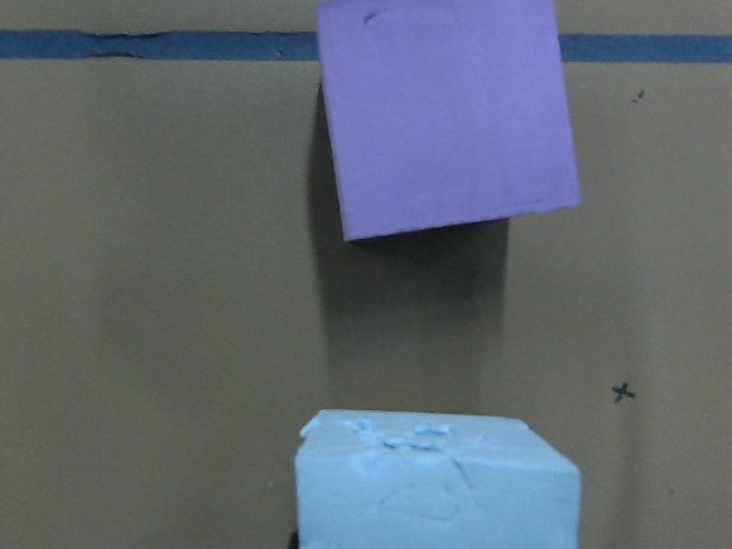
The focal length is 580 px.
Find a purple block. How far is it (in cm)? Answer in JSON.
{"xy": [448, 119], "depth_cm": 14.7}
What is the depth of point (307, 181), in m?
0.203
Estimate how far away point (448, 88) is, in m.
0.147
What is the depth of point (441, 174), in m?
0.147
